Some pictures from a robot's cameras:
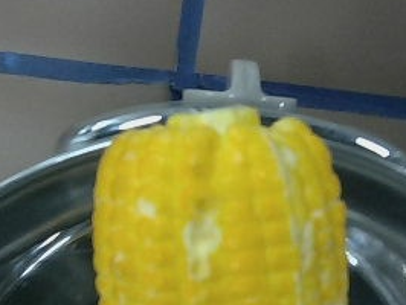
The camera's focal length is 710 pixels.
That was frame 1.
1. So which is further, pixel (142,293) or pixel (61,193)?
Pixel (61,193).
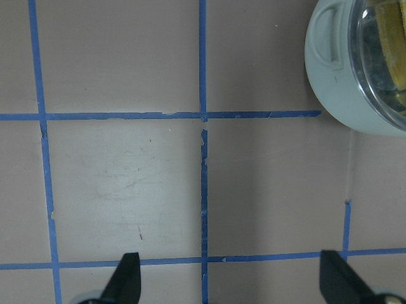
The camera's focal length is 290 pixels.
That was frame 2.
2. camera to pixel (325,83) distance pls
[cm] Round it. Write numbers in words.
Thirty-eight centimetres.
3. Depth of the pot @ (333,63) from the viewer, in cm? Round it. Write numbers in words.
Thirty-three centimetres.
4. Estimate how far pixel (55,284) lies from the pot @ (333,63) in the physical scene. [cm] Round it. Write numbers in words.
Fifty-two centimetres.
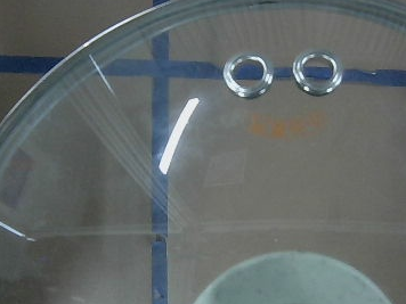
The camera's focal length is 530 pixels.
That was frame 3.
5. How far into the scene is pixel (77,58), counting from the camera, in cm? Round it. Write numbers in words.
Nineteen centimetres.
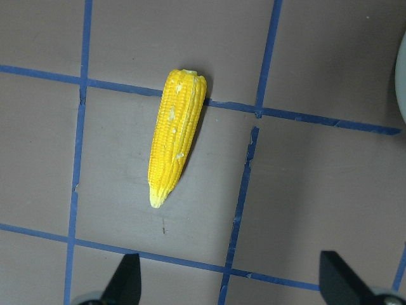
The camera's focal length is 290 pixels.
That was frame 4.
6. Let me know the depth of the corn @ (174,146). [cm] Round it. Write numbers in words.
Thirty-six centimetres.
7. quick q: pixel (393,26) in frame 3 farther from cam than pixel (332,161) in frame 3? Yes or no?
No.
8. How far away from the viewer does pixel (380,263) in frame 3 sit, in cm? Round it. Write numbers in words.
Thirty-four centimetres.
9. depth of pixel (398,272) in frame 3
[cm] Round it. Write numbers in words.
Thirty-three centimetres.
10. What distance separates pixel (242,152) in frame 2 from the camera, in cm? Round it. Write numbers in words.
Forty-six centimetres.
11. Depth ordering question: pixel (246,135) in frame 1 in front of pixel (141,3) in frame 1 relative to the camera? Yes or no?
Yes.
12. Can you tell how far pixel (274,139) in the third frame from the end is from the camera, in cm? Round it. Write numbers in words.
Forty-six centimetres.
